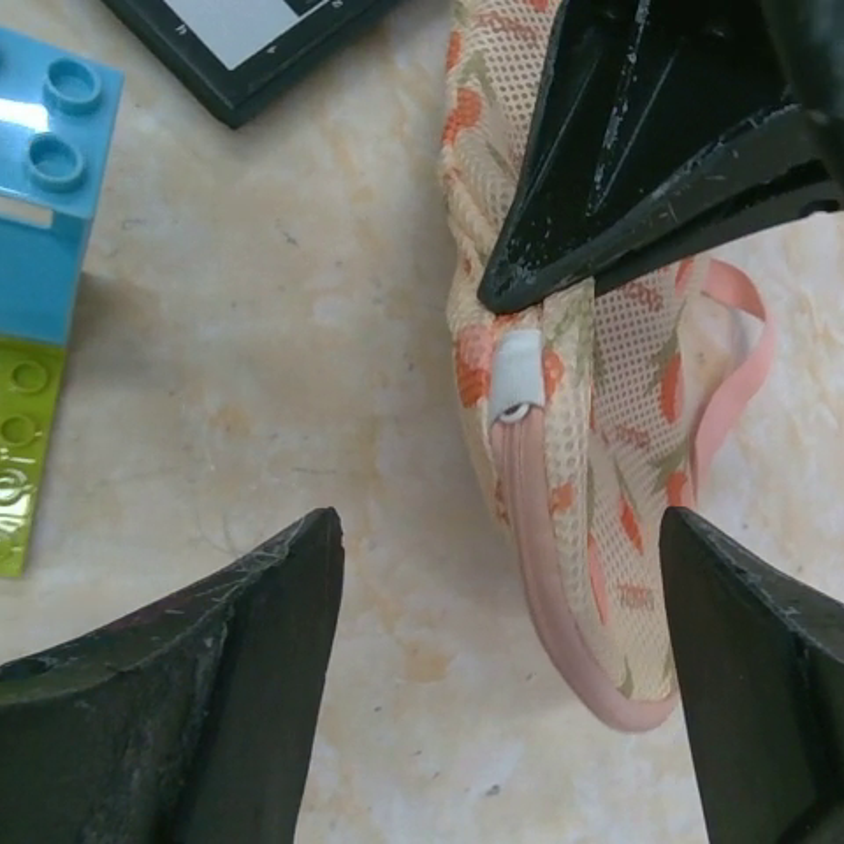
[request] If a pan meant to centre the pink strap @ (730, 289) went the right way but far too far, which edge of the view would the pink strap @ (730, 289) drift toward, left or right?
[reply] Left
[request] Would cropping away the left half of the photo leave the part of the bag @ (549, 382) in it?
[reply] Yes
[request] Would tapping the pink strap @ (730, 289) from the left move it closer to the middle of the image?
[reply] No
